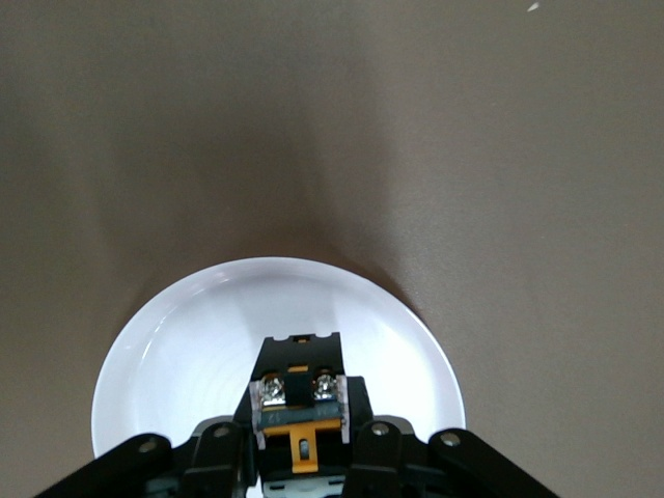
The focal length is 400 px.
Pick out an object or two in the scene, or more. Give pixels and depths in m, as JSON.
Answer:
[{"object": "pink plate", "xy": [187, 352], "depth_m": 0.202}, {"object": "orange switch", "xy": [298, 400], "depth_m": 0.119}]

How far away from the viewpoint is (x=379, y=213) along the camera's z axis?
19.7cm

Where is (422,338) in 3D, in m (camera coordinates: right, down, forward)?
(0.043, 0.042, 0.193)

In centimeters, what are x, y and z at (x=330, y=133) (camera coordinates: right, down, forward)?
(-0.2, -5.6, 19.1)

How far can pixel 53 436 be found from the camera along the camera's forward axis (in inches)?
8.53

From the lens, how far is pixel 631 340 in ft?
0.680

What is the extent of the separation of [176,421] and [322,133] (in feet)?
0.543

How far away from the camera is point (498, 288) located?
20.3 cm

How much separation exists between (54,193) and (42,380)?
0.328 feet

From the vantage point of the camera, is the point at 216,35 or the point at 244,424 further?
the point at 216,35

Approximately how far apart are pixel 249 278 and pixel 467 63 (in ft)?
0.470

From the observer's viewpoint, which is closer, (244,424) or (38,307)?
(244,424)

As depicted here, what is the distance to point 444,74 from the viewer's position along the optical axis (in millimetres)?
187

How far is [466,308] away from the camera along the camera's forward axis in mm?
205

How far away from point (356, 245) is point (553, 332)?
0.112 m

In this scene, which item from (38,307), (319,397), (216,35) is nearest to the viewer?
(319,397)

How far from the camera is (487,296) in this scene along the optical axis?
0.204 metres

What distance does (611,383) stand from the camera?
0.211 meters
